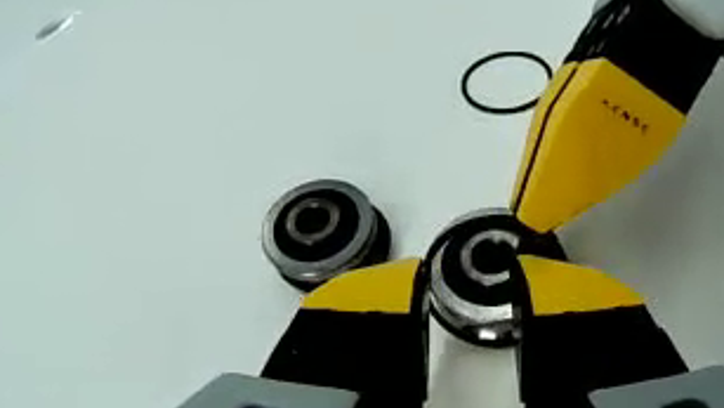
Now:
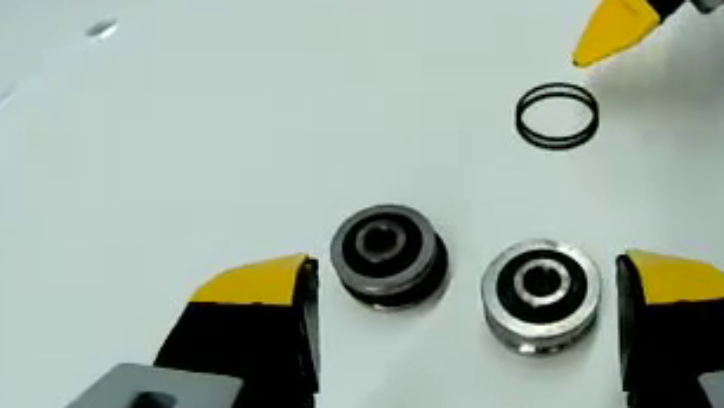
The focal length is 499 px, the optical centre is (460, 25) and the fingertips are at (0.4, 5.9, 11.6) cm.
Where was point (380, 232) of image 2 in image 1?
[312, 211]
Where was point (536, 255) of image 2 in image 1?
[485, 226]
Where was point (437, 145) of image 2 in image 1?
[378, 115]
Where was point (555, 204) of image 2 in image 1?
[505, 169]
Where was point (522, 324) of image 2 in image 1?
[473, 306]
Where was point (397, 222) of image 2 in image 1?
[331, 200]
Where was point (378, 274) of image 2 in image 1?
[312, 258]
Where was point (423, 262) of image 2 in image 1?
[360, 242]
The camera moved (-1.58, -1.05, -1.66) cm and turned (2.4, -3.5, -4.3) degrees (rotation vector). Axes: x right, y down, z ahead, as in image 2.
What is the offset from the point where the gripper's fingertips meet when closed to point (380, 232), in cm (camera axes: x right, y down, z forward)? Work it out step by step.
In image 1: (312, 211)
Lens distortion: too large to triangulate
Depth by eye ≈ 17.7 cm
Right of the camera ≈ -3.0 cm
Down from the camera ≈ 7.9 cm
Offset = (right, down, depth) - fingertips = (-3.0, 7.9, 17.7) - (0.4, 5.9, 11.6) = (-3.4, 2.0, 6.1) cm
Would the fingertips close on that exact spot? no
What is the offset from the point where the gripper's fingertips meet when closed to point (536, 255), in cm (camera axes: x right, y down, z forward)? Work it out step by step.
In image 1: (485, 226)
Lens distortion: too large to triangulate
Depth by eye ≈ 16.2 cm
Right of the camera ≈ 2.7 cm
Down from the camera ≈ 8.2 cm
Offset = (right, down, depth) - fingertips = (2.7, 8.2, 16.2) - (0.4, 5.9, 11.6) = (2.3, 2.3, 4.6) cm
Would the fingertips close on that exact spot? no
